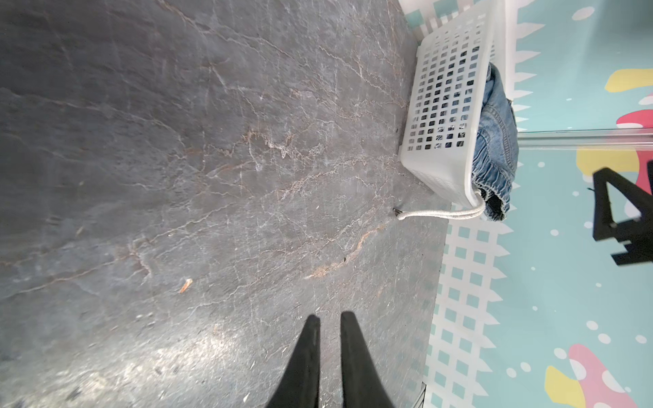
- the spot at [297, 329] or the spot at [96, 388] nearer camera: spot at [96, 388]
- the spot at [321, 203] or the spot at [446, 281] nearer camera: spot at [321, 203]
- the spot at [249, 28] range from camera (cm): 15
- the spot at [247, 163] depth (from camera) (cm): 16
